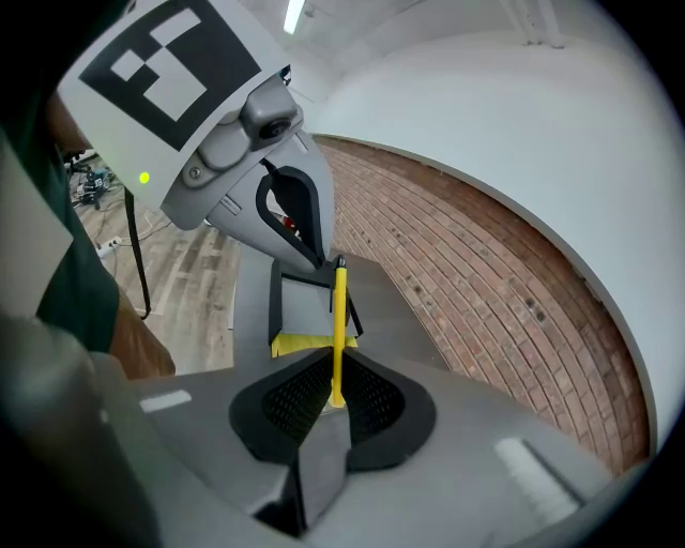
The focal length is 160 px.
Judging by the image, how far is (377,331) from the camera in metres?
0.53

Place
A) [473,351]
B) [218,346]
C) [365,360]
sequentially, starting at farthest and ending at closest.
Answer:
[218,346]
[473,351]
[365,360]

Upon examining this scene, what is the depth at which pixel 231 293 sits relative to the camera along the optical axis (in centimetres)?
108.5

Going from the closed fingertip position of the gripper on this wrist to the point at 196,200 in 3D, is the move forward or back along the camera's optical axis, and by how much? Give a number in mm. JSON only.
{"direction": "back", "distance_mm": 35}

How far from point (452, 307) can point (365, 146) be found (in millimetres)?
1695

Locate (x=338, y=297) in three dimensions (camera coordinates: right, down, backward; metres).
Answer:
(-0.002, 0.020, -0.117)

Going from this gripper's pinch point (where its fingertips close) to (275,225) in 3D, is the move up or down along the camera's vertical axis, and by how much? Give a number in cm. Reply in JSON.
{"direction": "up", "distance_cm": 8.5}

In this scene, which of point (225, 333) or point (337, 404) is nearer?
point (337, 404)

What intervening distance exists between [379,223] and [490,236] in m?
0.71

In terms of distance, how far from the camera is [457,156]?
60.4 centimetres

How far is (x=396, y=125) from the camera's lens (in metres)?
0.94

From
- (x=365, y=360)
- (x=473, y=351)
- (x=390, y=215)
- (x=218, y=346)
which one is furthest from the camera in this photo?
(x=390, y=215)

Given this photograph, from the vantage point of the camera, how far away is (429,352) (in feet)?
1.99

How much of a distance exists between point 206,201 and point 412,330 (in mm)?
780

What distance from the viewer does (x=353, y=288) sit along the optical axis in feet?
2.15

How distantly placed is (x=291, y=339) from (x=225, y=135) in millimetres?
365

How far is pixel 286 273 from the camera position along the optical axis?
381 millimetres

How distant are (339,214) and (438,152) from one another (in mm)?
1025

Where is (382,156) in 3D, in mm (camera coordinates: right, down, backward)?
(364, -984, -1225)

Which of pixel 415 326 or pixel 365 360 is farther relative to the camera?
pixel 415 326

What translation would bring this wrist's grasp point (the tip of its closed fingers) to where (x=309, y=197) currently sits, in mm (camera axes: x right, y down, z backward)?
(-18, -110, -14)

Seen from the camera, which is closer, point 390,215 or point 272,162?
point 272,162

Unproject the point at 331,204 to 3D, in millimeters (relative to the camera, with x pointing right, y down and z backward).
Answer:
(-8, -56, -134)

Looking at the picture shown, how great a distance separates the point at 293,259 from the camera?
132 mm

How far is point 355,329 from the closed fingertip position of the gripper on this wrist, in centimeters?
30.7

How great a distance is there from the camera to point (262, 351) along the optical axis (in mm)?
286

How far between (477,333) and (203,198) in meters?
0.88
